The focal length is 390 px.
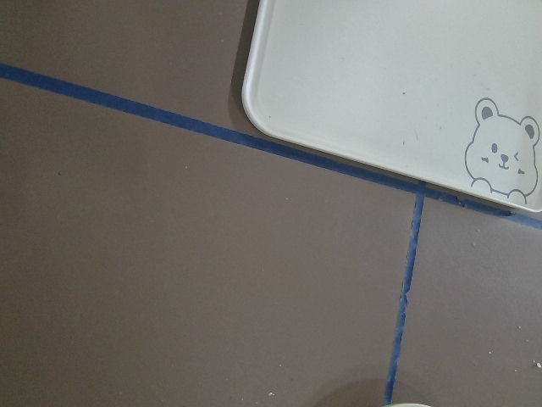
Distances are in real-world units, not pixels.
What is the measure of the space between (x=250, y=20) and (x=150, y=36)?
0.084m

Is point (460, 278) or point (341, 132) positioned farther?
point (460, 278)

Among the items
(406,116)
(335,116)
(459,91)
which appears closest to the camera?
(335,116)

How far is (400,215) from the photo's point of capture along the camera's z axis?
385 millimetres

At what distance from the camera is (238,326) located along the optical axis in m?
0.325

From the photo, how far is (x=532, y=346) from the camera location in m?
0.453

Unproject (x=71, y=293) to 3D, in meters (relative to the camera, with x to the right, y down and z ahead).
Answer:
(-0.143, 0.063, 0.281)

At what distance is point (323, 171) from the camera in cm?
35.4

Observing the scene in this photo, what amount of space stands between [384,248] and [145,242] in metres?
0.221

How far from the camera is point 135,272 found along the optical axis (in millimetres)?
296

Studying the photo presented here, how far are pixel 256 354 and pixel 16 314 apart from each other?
181 mm

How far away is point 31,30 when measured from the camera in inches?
10.73

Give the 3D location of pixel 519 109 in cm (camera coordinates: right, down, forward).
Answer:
(28.3, -10.8, 44.5)

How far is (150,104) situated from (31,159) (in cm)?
9.1

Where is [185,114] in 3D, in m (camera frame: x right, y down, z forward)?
(-0.067, -0.071, 0.310)

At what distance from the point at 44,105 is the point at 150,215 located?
4.16 inches

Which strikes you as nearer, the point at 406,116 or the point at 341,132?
the point at 341,132

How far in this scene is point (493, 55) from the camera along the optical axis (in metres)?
0.431

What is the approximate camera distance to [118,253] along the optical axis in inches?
11.49

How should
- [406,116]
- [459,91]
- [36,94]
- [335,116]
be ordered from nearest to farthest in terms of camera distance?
[36,94], [335,116], [406,116], [459,91]

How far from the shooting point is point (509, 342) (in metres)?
0.439

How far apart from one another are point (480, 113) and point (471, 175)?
69 mm
